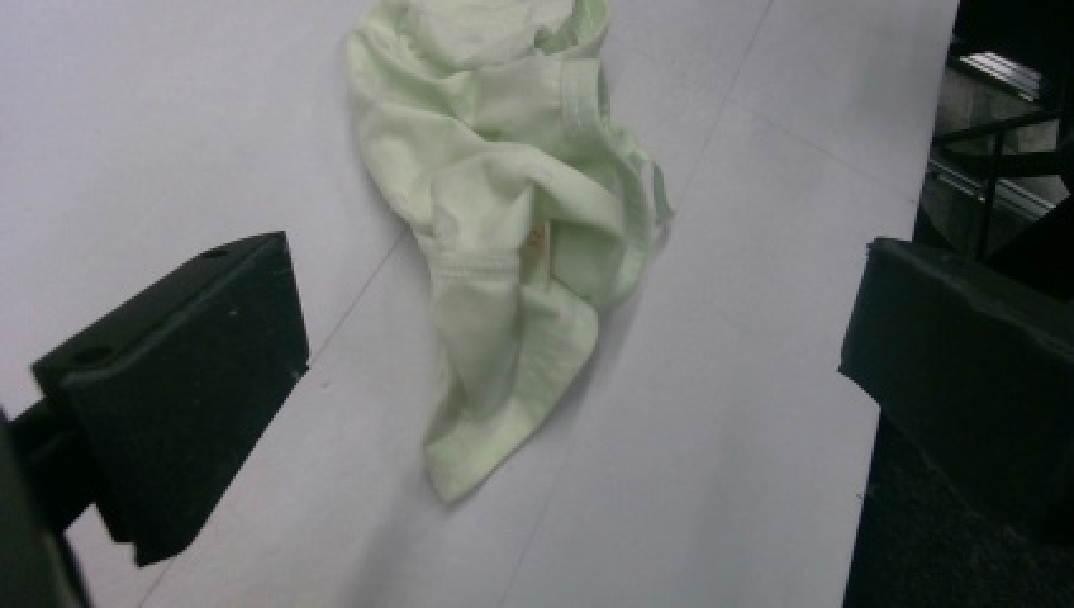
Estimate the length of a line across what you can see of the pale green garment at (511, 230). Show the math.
Real span ~ 7.7 cm
Edges: (420, 250), (646, 202)
Apparent span = sqrt((646 - 420)**2 + (250 - 202)**2) = 231 px
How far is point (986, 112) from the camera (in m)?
1.25
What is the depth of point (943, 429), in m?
0.07
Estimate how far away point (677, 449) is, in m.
0.20
